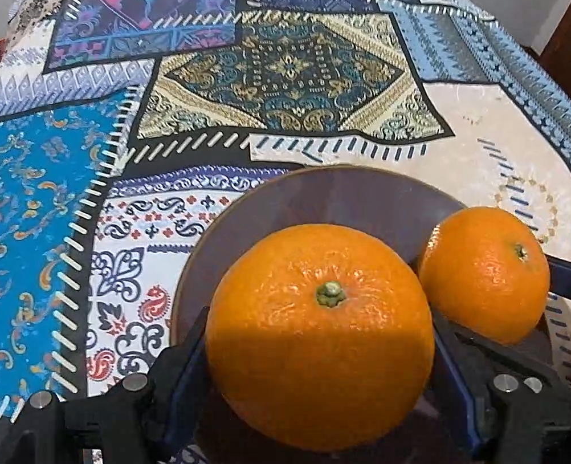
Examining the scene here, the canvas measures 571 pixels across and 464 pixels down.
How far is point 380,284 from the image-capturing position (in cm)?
8.8

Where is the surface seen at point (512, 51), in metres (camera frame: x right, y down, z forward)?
(0.268, -0.219, 0.313)

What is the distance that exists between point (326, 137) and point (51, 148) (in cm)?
20.9

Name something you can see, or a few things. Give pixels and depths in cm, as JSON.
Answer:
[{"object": "dark plate", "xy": [322, 197], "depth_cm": 18.6}]

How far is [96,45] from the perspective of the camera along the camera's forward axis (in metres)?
0.272

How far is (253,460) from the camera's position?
0.110 meters

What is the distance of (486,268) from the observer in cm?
11.5

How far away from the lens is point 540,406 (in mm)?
57

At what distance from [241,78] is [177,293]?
0.194 meters

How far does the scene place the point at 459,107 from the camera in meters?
0.263

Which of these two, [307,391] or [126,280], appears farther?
[126,280]

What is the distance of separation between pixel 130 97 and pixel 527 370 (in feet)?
0.991

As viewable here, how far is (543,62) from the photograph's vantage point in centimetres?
150.9

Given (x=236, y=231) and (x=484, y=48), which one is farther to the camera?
(x=484, y=48)

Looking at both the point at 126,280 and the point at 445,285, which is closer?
the point at 445,285

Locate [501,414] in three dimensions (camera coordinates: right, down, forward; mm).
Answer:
(47, 42, 60)

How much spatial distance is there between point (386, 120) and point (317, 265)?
20.1cm

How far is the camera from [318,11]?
1.015ft
